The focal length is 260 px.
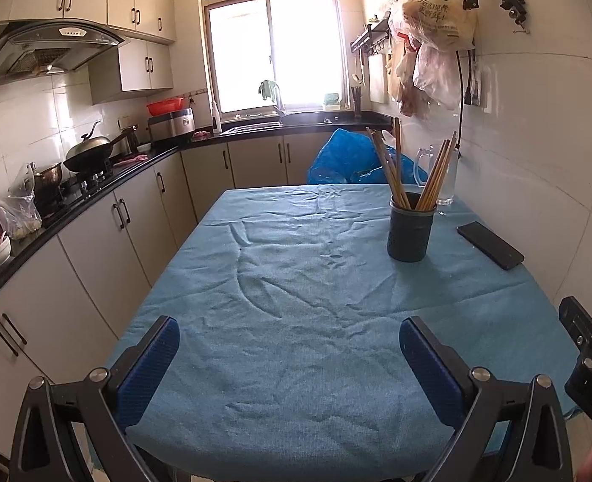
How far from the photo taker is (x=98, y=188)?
2.942 feet

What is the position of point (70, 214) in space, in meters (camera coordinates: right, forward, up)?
(-0.850, 0.702, 0.101)

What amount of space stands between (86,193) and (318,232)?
1.054 m

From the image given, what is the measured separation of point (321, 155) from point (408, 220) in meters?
0.618

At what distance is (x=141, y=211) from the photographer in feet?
3.929

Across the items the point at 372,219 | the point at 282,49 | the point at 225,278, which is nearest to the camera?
the point at 225,278

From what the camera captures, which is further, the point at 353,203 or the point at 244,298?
the point at 353,203

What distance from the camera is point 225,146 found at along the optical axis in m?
1.595

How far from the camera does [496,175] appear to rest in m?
0.567

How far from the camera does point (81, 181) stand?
0.945 metres

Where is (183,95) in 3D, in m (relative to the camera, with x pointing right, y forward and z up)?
(-0.973, 1.854, 1.272)

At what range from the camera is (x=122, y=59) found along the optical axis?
1083 millimetres

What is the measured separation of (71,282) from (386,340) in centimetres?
102.7

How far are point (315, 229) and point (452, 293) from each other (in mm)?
303

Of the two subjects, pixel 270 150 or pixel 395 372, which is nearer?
pixel 395 372

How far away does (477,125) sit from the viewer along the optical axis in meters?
0.612

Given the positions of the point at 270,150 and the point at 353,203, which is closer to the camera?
the point at 353,203

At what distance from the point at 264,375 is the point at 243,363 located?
0.100 ft

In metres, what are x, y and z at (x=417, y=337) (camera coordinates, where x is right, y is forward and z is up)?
(0.050, 0.094, -0.039)

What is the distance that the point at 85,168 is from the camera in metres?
0.991

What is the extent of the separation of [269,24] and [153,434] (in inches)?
97.41

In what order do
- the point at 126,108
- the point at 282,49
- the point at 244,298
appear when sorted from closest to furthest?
the point at 244,298, the point at 126,108, the point at 282,49

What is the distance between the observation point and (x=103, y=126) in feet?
4.475
